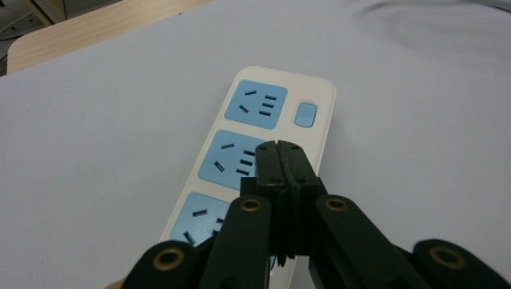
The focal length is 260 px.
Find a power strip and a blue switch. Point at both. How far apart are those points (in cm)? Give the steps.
Power strip: at (265, 108), depth ≈ 16.9 cm
Blue switch: at (306, 113), depth ≈ 16.4 cm
Gap across the image ≈ 2.6 cm
Depth gap = 16.9 − 16.4 = 0.5 cm
Distance = √(gap across the image² + depth gap²) = √(2.6² + 0.5²) = 2.6 cm
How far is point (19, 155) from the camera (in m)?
0.205
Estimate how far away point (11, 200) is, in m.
0.187
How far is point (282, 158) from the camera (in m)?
0.101
